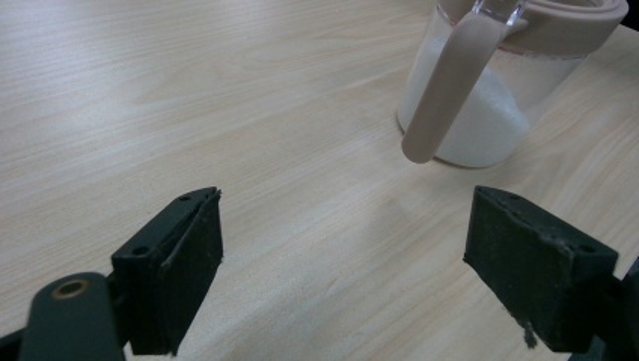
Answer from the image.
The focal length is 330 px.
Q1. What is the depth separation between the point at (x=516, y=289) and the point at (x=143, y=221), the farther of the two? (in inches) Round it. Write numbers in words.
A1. Three inches.

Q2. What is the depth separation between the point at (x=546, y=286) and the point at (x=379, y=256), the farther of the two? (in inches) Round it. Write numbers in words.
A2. Three inches.

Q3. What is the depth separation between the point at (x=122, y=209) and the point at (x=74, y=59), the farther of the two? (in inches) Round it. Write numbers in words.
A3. Three inches.

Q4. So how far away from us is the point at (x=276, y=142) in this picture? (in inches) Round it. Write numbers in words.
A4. Eight inches.

